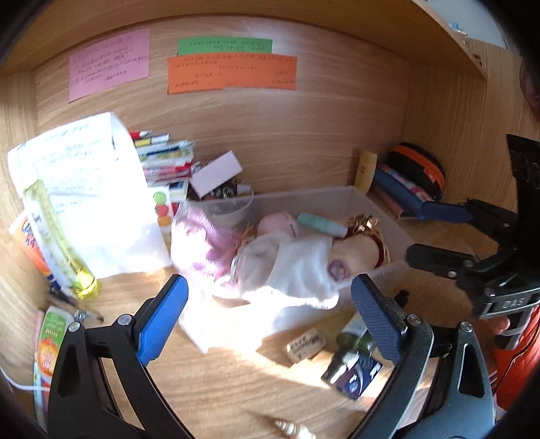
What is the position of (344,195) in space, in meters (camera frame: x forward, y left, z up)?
(0.316, -0.118, 0.037)

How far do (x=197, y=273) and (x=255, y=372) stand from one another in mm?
113

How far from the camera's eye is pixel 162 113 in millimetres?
258

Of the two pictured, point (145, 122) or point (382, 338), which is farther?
point (145, 122)

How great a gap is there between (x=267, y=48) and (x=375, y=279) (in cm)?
35.6

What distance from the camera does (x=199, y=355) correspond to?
6.65 inches

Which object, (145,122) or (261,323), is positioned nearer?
(261,323)

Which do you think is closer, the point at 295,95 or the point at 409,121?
the point at 295,95

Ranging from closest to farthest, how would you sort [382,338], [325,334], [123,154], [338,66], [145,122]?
[382,338]
[123,154]
[325,334]
[145,122]
[338,66]

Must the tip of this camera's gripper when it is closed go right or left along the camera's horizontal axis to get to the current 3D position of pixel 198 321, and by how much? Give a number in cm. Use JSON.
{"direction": "left", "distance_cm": 5.2}

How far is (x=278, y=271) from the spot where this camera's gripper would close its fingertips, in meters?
0.021

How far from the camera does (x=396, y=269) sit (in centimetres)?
18.9

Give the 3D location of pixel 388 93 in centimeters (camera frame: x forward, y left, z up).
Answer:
(36.0, -27.5, 29.0)

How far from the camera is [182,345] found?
0.576ft

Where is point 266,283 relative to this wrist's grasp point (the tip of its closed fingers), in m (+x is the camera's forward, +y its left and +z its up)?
(0.016, 0.003, -0.013)

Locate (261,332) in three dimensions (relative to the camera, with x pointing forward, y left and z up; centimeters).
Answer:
(18.6, 0.9, -11.3)

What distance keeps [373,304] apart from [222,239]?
15.1 cm

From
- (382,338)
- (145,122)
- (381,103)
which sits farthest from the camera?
(381,103)

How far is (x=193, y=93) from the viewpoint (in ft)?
0.852

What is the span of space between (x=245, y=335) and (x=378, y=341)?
148 millimetres

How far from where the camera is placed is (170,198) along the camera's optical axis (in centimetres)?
23.5

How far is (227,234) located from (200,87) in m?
0.229

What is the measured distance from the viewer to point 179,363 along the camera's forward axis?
0.518ft

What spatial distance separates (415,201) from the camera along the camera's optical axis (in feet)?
1.087

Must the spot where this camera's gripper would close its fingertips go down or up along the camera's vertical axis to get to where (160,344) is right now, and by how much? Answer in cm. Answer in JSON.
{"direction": "down", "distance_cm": 1.9}

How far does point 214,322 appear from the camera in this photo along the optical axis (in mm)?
139

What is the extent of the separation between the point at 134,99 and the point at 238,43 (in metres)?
0.180
